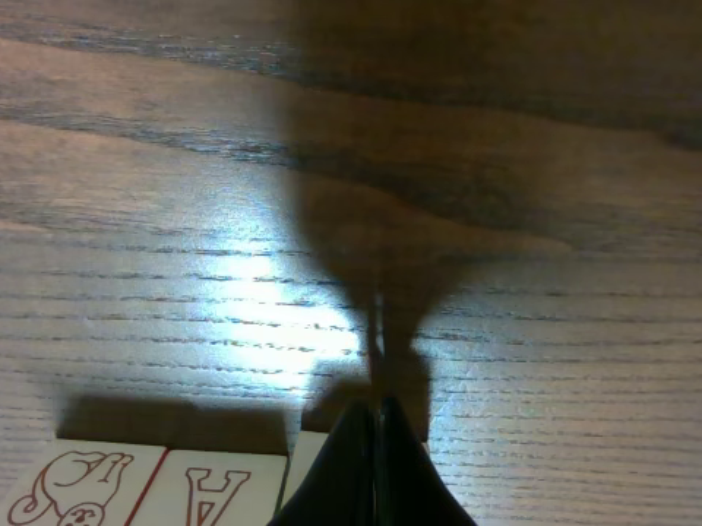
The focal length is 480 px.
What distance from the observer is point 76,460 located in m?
0.11

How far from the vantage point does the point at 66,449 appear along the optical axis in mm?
117

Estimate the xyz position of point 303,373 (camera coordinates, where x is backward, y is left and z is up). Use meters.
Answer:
(-0.105, 0.010, -0.024)

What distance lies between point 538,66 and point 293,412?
0.286ft

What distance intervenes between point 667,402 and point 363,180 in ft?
0.27

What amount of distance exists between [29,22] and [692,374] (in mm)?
141

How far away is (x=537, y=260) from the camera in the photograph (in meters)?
0.09

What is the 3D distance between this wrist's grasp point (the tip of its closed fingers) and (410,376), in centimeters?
1.6

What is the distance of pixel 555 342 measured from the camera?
96 mm

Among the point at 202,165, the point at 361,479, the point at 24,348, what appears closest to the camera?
the point at 361,479

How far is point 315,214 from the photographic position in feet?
0.29

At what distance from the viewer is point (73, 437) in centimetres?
12.1

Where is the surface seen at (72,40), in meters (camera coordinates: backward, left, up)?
(-0.079, 0.046, 0.037)

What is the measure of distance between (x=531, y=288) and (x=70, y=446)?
0.377 feet

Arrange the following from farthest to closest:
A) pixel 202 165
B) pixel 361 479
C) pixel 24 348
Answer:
pixel 24 348
pixel 202 165
pixel 361 479

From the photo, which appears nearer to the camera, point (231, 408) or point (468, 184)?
point (468, 184)

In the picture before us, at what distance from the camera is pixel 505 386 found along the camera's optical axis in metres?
0.10

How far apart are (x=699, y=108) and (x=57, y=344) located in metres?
0.13

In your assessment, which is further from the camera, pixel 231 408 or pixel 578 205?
pixel 231 408

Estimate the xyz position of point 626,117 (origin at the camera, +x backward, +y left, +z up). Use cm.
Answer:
(-7.6, -4.6, 2.4)

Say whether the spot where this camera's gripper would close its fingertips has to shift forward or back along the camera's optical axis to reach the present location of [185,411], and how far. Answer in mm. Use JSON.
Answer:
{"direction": "forward", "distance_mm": 19}

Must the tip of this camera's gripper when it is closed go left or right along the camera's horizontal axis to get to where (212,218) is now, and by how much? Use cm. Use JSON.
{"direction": "left", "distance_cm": 2.9}

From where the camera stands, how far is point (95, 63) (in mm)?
80

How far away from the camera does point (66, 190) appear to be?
91 mm

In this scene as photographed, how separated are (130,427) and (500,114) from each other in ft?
0.36

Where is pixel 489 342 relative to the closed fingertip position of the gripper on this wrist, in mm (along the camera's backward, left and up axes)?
(-3, -26, 18)

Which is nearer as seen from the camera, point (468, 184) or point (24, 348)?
point (468, 184)
